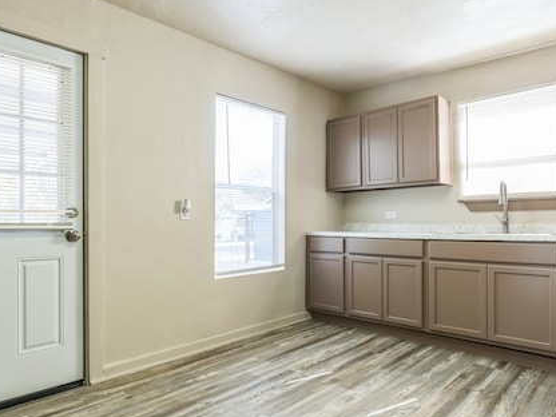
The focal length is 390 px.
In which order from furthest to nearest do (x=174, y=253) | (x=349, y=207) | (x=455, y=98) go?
(x=349, y=207), (x=455, y=98), (x=174, y=253)

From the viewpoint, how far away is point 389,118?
386cm

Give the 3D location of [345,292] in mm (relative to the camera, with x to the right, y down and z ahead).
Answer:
(653, 805, 3696)

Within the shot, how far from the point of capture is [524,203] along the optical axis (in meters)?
3.26

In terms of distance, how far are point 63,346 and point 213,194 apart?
4.92ft

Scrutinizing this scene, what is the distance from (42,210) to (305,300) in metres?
2.50

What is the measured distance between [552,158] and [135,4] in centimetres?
334

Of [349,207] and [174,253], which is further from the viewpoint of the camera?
[349,207]

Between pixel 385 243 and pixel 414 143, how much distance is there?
995 millimetres

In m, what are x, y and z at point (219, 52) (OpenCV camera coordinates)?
(-0.47, -1.27, 3.40)

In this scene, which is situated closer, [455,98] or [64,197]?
[64,197]

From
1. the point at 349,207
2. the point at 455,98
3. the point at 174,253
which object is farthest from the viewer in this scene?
the point at 349,207

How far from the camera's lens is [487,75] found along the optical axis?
354 centimetres

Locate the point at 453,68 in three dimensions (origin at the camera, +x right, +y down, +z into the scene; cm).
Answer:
(166, -131, 373)

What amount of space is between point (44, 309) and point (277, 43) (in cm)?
254

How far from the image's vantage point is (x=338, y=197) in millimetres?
4525

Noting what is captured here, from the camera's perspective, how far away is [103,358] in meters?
2.58

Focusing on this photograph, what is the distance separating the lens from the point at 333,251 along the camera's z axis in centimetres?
383

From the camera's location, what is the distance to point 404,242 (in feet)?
10.9

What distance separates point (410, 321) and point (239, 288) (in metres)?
1.50

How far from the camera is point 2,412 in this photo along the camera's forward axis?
7.12ft

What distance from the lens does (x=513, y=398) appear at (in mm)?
2123

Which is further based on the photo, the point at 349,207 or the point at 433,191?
the point at 349,207
